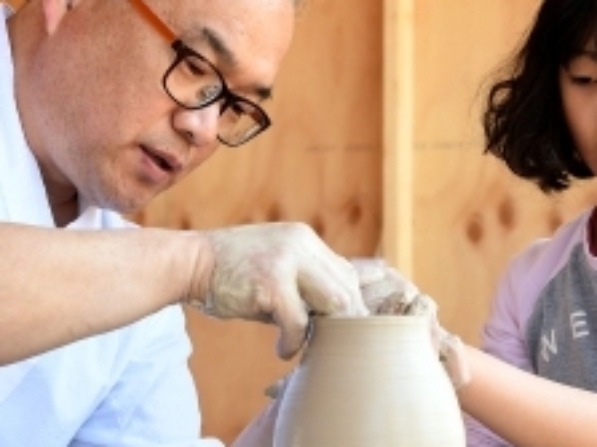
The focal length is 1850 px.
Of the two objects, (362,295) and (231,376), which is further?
(231,376)

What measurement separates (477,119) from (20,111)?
6.45ft

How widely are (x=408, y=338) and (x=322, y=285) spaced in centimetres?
12

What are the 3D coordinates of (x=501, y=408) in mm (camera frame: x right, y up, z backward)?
(229, -208, -2070)

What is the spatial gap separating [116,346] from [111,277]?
0.66 m

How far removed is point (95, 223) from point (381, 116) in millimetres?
1829

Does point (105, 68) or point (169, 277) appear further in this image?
point (105, 68)

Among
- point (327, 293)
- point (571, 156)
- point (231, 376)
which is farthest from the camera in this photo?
point (231, 376)

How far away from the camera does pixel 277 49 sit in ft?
7.30

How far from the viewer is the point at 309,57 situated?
13.8 ft

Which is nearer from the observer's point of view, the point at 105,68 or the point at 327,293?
the point at 327,293

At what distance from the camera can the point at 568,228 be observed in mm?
2592

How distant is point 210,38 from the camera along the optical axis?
2.14 meters

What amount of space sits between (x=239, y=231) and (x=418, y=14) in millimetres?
2416

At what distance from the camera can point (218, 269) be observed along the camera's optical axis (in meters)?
1.73

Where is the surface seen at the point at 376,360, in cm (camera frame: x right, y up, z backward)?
(7, -12, -160)

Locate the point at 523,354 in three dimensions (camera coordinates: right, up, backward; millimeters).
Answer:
(312, -182, -2562)

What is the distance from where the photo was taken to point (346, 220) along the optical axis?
4151 mm

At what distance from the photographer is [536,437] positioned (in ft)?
6.89

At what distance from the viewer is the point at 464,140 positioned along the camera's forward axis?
159 inches

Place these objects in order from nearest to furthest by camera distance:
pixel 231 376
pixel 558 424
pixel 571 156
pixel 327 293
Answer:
pixel 327 293 → pixel 558 424 → pixel 571 156 → pixel 231 376

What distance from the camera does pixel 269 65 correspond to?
86.7 inches

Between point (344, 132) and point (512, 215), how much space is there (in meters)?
0.44
